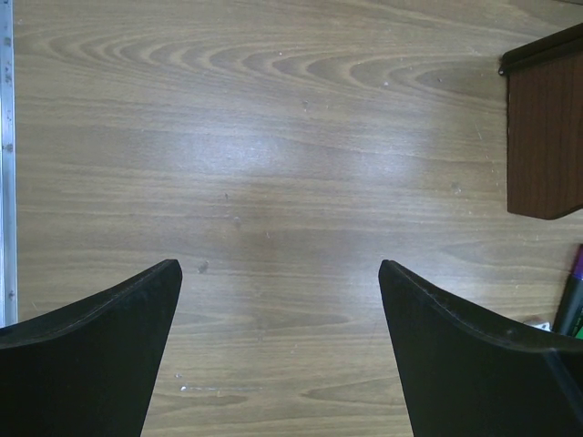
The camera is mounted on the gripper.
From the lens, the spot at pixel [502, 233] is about 12.8 inches away.
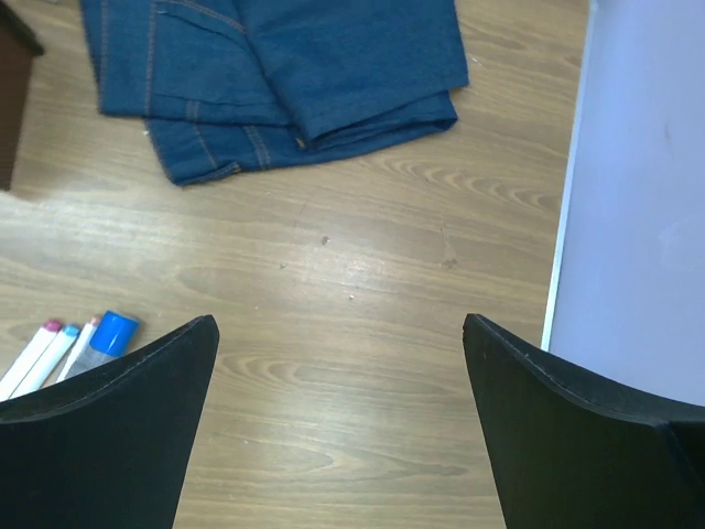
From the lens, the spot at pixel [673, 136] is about 15.5 inches away.
